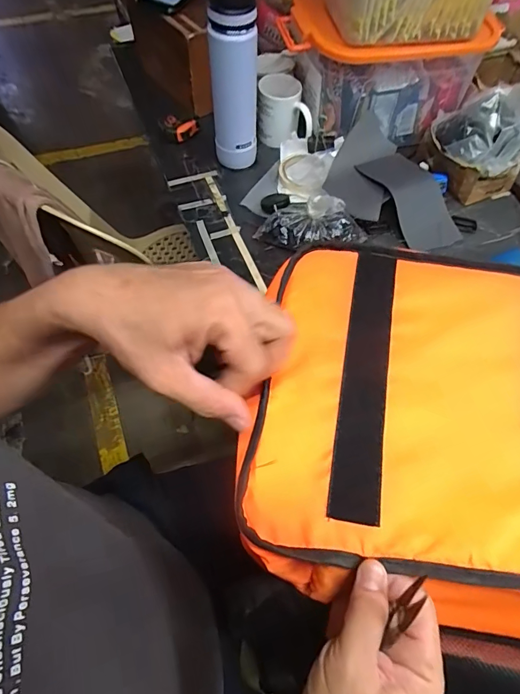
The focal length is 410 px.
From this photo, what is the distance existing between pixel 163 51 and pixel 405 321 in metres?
0.776

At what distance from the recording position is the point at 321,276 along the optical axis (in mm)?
388

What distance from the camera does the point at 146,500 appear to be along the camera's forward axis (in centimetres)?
50.8

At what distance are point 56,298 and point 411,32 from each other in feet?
2.301

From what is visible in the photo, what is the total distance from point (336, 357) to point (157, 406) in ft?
3.573

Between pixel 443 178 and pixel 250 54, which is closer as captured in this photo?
pixel 250 54

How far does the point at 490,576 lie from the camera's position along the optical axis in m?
0.259

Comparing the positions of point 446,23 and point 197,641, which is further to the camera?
point 446,23

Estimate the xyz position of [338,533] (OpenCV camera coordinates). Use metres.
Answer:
(0.055, 0.131, 0.277)

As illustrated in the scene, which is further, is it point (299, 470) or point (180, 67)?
point (180, 67)

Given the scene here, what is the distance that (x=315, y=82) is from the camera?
727 millimetres

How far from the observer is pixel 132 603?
11.68 inches

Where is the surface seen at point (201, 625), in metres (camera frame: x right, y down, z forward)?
(-0.055, 0.264, 0.376)

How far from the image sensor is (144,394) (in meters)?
1.363

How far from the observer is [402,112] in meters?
0.765

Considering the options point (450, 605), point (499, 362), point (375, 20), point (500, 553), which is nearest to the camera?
point (500, 553)

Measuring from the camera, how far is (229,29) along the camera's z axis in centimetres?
60.5

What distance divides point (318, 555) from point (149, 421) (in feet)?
3.754

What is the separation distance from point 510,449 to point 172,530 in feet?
1.220

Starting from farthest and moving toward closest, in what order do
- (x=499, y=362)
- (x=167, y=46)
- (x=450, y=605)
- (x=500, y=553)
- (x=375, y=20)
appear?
(x=167, y=46) → (x=375, y=20) → (x=499, y=362) → (x=450, y=605) → (x=500, y=553)

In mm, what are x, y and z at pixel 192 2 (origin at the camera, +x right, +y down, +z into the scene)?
(-119, -614, 769)

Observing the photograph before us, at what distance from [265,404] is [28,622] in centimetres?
19.7

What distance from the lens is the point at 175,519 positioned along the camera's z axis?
1.599 ft
